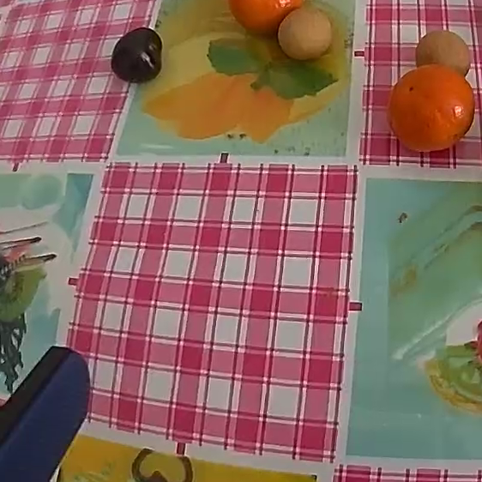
Can I get the width of the orange at x=433, y=99 in cm? Number only.
Answer:
3.5
